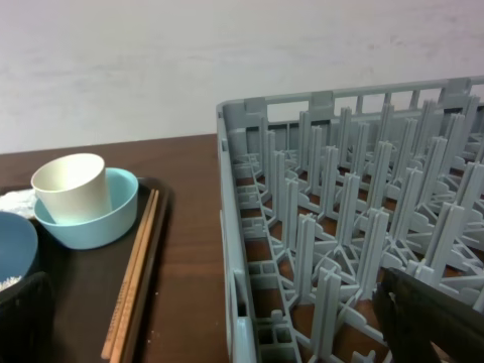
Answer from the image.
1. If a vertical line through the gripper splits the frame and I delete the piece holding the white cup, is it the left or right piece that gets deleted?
Left
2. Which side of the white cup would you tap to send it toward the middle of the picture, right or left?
Left
